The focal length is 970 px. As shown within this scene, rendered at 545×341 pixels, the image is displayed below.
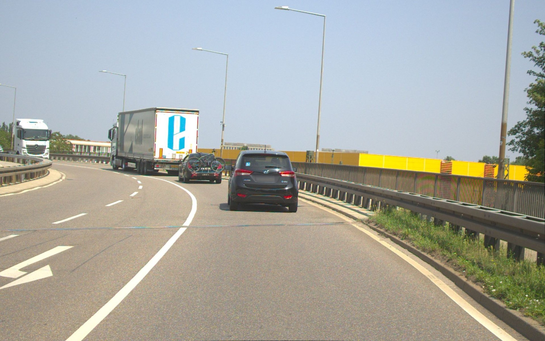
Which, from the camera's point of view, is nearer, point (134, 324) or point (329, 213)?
point (134, 324)

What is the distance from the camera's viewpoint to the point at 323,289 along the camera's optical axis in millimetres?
11113

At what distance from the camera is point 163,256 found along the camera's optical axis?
14434 mm

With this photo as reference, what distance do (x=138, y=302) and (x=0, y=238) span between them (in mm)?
7241

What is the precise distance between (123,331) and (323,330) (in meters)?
1.75

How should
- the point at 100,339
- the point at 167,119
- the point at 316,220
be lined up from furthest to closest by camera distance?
the point at 167,119 → the point at 316,220 → the point at 100,339

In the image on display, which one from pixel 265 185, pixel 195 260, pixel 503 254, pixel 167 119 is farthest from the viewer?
pixel 167 119

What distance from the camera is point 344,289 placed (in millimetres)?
11115

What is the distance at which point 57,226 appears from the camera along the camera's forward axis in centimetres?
1916

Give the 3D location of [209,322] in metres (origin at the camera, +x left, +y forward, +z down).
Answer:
(0.56, 8.89, 1.41)

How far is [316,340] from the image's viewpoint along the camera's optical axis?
8086 millimetres

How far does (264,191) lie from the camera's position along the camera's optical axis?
2423cm

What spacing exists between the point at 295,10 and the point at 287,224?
29296 millimetres

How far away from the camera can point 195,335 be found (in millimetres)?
8284

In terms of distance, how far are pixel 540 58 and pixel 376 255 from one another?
13.3 meters

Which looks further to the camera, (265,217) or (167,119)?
(167,119)

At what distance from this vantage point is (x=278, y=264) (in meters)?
13.5

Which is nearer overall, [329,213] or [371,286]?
[371,286]

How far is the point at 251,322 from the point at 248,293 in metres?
1.83

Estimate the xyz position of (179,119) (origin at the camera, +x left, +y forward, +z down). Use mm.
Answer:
(5236, 55998, -2731)

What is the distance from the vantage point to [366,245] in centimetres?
1689

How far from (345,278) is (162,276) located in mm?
2290

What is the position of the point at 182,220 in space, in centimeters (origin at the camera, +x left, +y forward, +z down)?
(195, 2159, 117)
